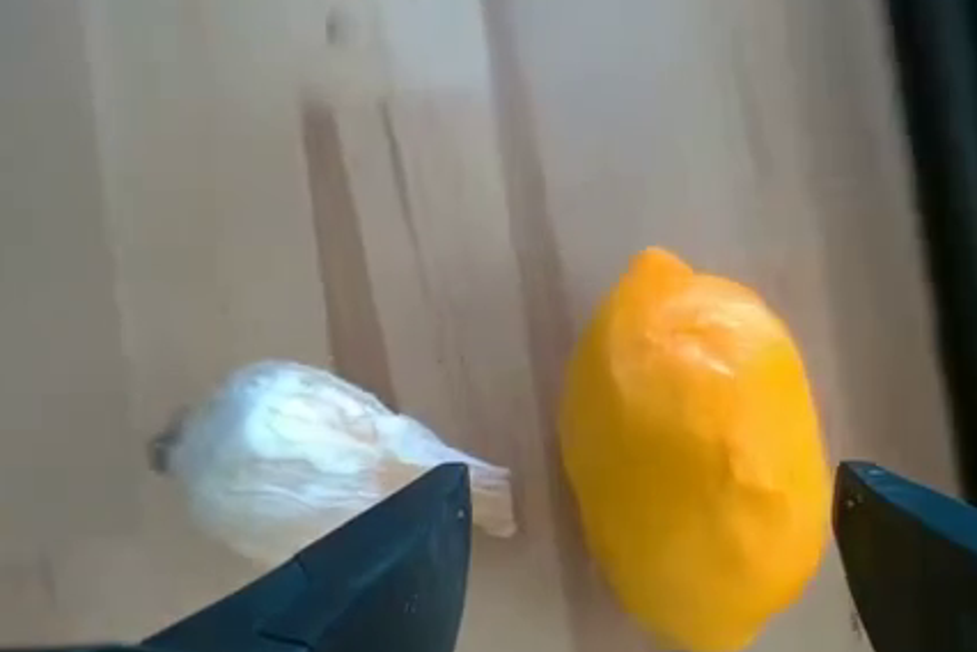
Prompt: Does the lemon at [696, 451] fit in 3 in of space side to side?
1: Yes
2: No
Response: 1

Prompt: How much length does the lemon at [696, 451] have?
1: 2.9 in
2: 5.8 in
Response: 1

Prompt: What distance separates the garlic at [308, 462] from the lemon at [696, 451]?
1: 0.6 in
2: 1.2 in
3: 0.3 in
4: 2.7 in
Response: 4

